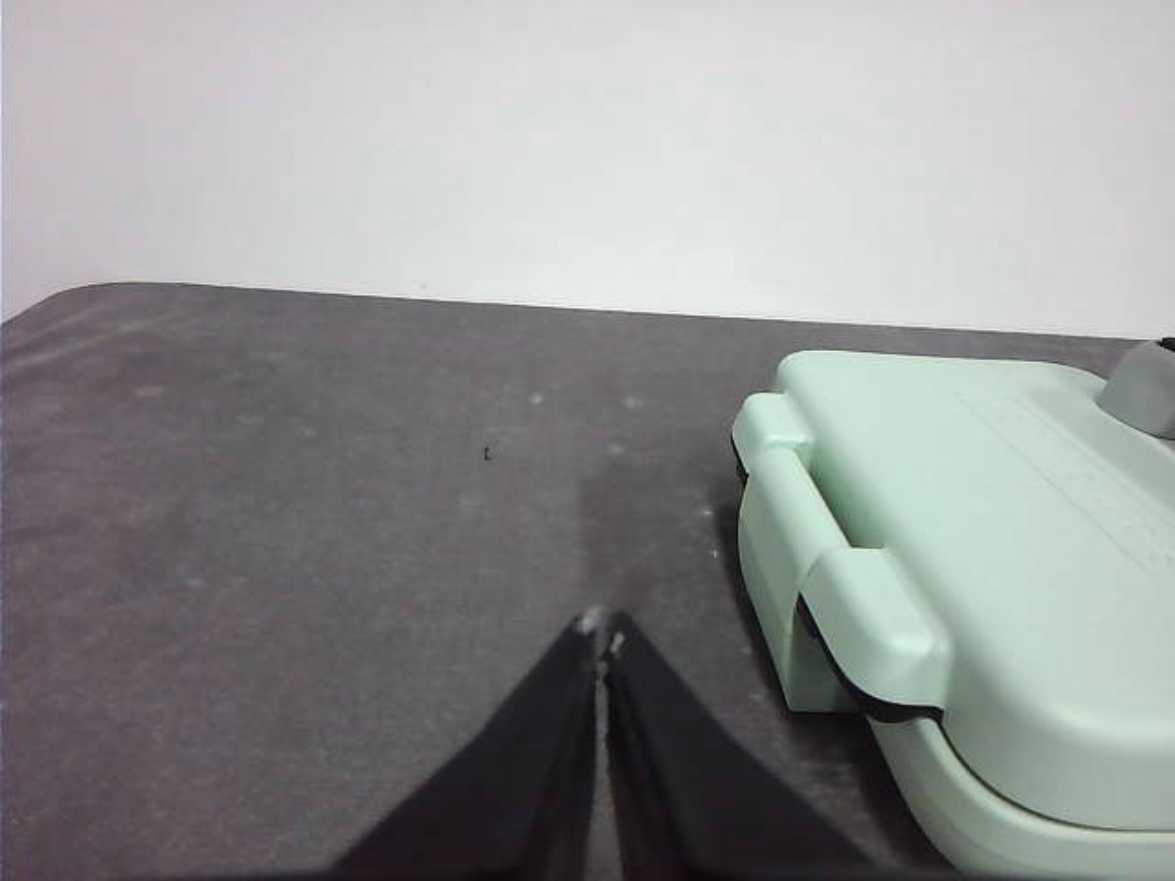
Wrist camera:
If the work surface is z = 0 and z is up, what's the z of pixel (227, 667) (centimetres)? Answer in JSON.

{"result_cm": 0.0}

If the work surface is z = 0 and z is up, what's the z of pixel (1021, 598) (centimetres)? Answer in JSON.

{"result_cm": 8.6}

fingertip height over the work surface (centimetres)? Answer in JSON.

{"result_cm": 14.1}

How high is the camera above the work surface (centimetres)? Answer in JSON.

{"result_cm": 22.2}

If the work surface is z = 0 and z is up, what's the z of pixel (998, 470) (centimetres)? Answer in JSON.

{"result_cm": 8.7}

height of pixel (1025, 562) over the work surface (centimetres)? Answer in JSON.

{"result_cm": 8.7}

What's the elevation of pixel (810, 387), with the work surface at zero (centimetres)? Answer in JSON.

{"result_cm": 8.5}

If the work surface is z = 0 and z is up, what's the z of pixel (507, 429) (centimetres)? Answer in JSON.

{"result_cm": 0.0}

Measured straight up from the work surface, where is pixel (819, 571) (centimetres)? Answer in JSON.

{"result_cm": 7.0}

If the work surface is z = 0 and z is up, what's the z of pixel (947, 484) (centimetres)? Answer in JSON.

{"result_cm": 8.7}

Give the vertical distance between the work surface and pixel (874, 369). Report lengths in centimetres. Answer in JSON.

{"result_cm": 8.7}

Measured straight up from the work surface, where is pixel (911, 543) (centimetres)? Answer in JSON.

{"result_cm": 8.3}

